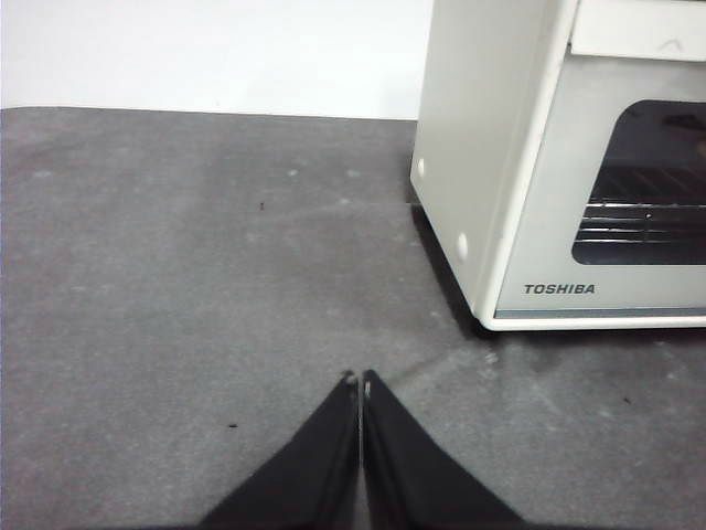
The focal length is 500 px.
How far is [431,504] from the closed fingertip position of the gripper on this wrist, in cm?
5.5

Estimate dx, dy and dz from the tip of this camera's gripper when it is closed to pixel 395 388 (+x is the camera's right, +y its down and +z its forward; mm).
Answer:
(18, 39, 156)

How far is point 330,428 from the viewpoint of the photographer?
9.0cm

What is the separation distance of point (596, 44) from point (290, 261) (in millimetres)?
246

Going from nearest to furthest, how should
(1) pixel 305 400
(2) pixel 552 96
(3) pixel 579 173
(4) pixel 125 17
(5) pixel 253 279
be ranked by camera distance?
1. (2) pixel 552 96
2. (3) pixel 579 173
3. (1) pixel 305 400
4. (5) pixel 253 279
5. (4) pixel 125 17

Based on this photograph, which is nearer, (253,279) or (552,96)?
(552,96)

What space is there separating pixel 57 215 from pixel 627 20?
1.360 ft

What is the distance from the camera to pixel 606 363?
30.9 centimetres

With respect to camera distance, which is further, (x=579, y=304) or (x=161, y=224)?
(x=161, y=224)

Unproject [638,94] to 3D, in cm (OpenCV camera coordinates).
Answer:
(12.0, -7.5, 21.9)

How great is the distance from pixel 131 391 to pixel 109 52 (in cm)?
50.4

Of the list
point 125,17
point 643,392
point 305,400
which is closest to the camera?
point 305,400

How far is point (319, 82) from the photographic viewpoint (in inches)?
25.56

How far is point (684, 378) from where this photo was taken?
11.96 inches

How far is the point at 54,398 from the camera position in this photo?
0.844 ft

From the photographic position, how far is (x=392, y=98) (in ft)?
2.20

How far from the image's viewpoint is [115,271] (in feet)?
1.15

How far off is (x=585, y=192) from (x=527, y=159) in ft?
0.12

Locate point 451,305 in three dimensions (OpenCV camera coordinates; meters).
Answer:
(0.063, 0.028, 0.348)

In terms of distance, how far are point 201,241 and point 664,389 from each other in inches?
13.08

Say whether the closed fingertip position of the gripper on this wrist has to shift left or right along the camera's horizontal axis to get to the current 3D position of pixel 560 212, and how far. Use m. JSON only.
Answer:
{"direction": "right", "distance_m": 0.098}

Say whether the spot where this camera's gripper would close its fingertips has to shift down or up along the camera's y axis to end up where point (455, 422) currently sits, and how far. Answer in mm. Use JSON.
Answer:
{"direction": "down", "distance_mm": 52}

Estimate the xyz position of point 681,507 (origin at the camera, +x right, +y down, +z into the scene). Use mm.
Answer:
(148, 112, 231)

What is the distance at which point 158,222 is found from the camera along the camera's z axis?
1.354 ft

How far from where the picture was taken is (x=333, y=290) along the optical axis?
35.2cm

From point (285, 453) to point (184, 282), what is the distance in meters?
0.29

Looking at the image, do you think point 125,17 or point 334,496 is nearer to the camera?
point 334,496
